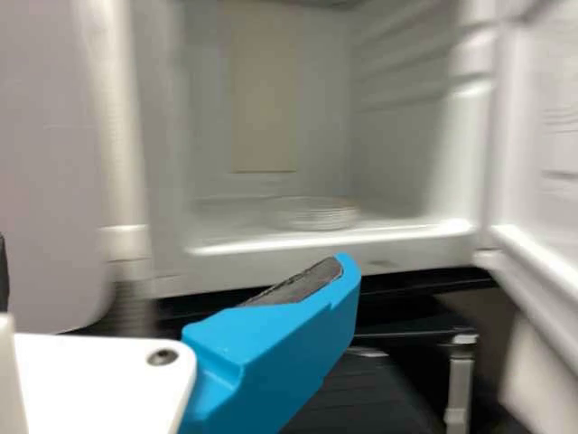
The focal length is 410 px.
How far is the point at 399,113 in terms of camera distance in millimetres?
494

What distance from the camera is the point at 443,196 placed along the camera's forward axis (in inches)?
16.74

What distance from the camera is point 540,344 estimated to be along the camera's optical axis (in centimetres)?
33.3

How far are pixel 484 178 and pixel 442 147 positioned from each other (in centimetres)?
6.1

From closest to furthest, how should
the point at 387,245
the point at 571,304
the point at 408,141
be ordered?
the point at 571,304
the point at 387,245
the point at 408,141

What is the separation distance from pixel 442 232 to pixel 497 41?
0.574 feet

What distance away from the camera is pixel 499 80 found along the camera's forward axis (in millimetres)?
361

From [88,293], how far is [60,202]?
0.076 m

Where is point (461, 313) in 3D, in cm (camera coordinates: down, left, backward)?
(8.8, -15.7, -37.3)

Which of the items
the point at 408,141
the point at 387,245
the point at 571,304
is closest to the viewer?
the point at 571,304

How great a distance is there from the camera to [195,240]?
31.7 centimetres

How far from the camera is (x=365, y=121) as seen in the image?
56.8 centimetres

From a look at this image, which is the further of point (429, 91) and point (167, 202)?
point (429, 91)

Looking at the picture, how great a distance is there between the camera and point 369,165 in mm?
563

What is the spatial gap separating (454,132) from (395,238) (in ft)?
0.435

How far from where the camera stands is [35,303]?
30.6 centimetres

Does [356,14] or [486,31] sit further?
[356,14]

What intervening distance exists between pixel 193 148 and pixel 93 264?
268 millimetres

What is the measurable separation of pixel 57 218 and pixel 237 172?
298mm

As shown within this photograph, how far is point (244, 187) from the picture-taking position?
0.578 metres

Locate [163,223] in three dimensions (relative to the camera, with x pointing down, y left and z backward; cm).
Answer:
(0.5, 9.2, -30.1)

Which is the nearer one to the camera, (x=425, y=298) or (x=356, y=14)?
(x=425, y=298)

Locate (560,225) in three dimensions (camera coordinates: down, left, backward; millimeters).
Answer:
(7, -198, -299)
